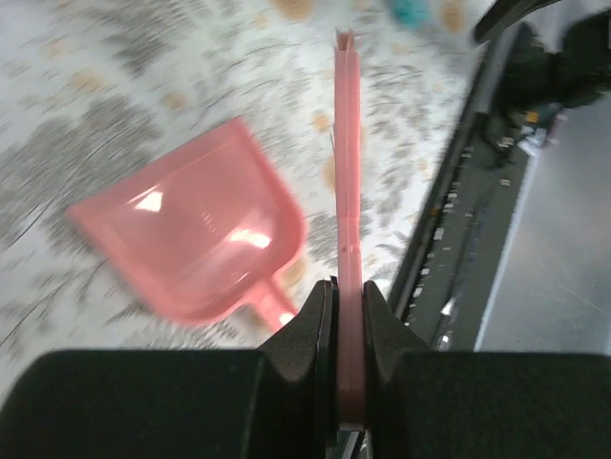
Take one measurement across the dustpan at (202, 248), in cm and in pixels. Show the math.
Physical span ≈ 14.1 cm
Endpoints: (137, 293), (289, 189)
Apparent span = √((289 − 137)² + (293 − 189)²) = 184 px
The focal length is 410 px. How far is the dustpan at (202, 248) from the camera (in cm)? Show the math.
Distance = focal length × physical span / apparent span = 410 × 14.1 / 184 = 31.4 cm
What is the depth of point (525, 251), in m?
0.577
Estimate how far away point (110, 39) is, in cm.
29.8
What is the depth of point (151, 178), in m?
0.312
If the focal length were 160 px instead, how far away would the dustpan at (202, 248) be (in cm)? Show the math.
Distance = focal length × physical span / apparent span = 160 × 14.1 / 184 = 12.3 cm
